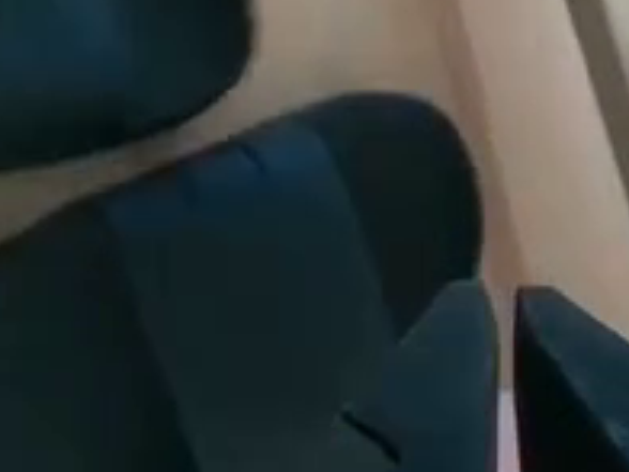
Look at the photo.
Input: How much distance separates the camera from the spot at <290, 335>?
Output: Around 30.5 centimetres
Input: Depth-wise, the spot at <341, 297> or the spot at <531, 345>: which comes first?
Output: The spot at <531, 345>
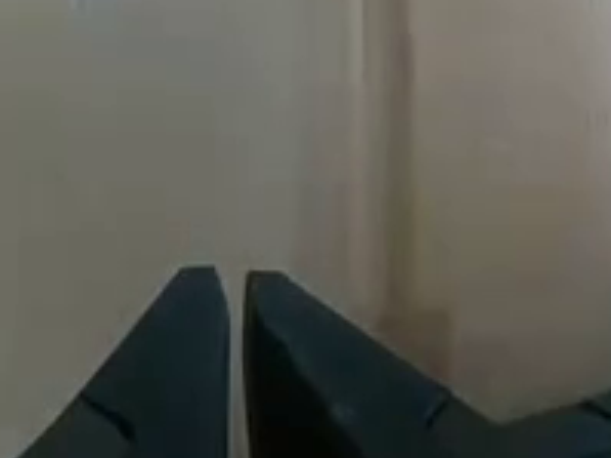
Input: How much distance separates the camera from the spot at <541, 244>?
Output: Around 14.9 centimetres
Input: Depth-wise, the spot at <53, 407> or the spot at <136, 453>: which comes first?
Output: The spot at <136, 453>
